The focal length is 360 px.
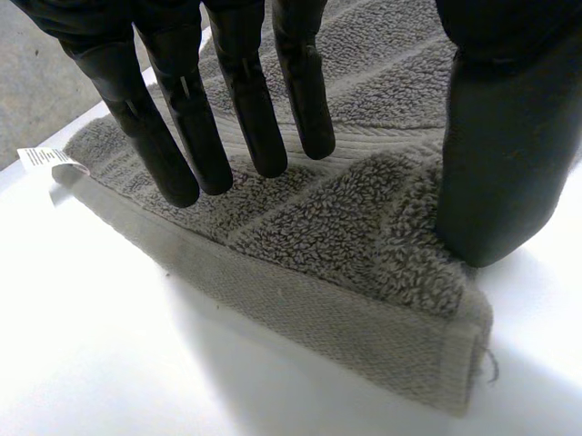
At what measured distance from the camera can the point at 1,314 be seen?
0.204m

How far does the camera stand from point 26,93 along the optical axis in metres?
0.535

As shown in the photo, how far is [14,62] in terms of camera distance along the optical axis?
51.5cm

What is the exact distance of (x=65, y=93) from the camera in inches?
22.16

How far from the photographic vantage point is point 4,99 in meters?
0.522

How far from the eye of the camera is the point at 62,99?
563 mm

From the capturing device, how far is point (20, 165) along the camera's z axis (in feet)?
1.701

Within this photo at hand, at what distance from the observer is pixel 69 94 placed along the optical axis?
566mm
